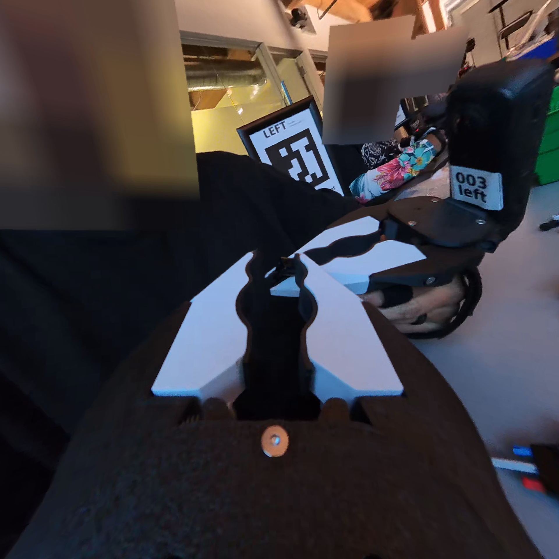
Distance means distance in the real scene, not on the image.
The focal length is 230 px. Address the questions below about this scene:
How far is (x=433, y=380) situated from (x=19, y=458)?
0.329 m

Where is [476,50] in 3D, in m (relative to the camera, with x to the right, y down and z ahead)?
(3.388, -3.928, 4.028)

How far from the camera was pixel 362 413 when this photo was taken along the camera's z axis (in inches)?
2.39

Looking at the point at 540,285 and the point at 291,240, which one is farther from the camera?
the point at 291,240

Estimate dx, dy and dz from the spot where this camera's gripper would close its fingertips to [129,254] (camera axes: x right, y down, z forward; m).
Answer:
(-0.172, -0.013, 0.118)

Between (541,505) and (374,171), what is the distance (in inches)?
31.49

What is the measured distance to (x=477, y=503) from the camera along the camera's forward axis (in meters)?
0.044

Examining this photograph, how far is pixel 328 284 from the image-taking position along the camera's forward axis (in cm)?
10.4

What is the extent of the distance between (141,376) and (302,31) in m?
4.722

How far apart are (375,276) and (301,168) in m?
0.614

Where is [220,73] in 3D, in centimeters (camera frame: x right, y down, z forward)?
(-73.3, -254.7, 290.0)

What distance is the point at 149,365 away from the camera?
70 millimetres

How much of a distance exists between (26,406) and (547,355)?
431 mm

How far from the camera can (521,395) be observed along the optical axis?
16.1 cm

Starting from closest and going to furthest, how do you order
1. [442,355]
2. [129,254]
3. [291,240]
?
[442,355] → [129,254] → [291,240]

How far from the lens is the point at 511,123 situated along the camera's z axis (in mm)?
119

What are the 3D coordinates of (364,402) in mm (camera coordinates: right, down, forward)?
(22, 32, 61)

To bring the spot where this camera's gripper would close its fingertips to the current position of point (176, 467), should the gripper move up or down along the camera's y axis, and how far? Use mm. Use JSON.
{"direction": "down", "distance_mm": 52}

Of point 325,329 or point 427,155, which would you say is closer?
point 325,329

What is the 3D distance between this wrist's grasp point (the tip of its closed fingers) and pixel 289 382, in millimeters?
193

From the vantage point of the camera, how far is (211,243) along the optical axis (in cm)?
32.0

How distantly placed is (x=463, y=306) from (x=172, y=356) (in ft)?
0.681

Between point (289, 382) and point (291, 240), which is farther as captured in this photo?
point (291, 240)

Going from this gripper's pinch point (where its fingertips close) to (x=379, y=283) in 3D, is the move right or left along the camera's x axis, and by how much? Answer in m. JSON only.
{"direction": "right", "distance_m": 0.064}

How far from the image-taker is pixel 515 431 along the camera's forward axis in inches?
5.81

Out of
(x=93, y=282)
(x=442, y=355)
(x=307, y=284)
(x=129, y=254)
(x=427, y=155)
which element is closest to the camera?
(x=307, y=284)

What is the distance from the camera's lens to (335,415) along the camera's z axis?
0.057 meters
